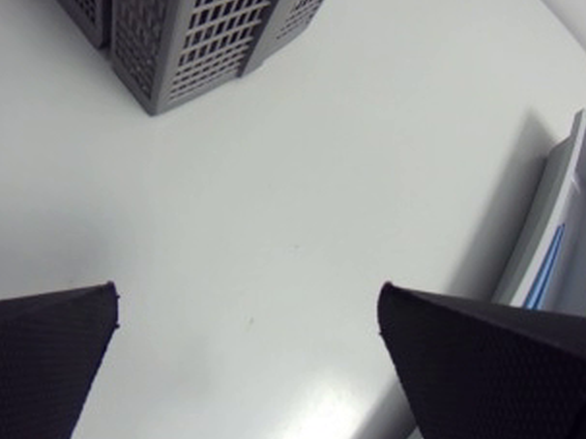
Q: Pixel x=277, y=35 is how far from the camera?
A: 0.255 meters
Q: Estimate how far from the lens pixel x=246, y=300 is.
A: 0.239 meters
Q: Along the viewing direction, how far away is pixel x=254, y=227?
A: 0.253 meters
